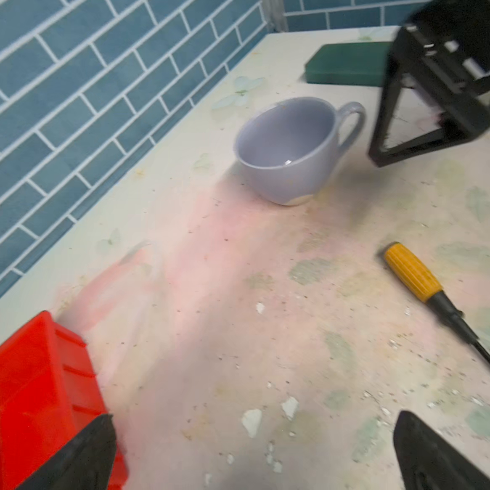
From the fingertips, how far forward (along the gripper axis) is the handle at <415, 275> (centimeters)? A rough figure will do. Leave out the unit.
15
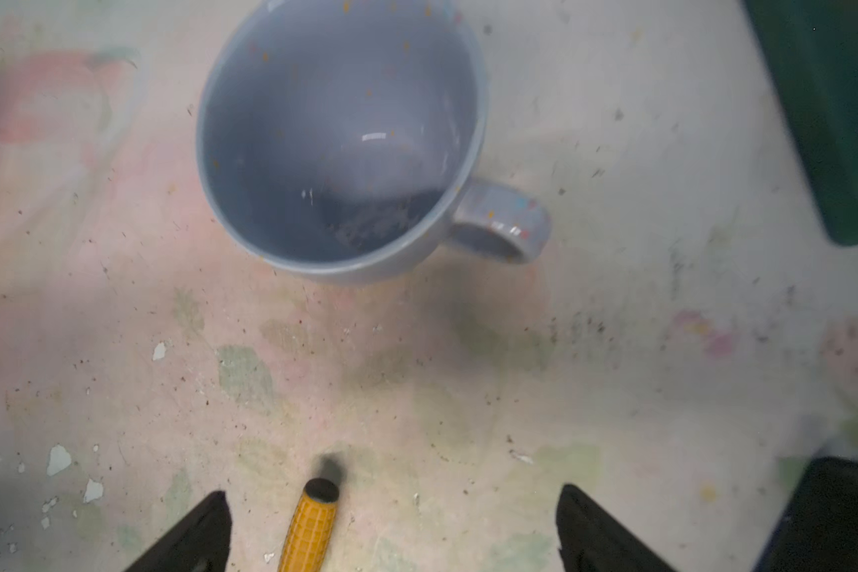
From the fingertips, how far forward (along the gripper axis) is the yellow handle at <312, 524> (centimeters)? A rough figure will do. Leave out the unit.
4
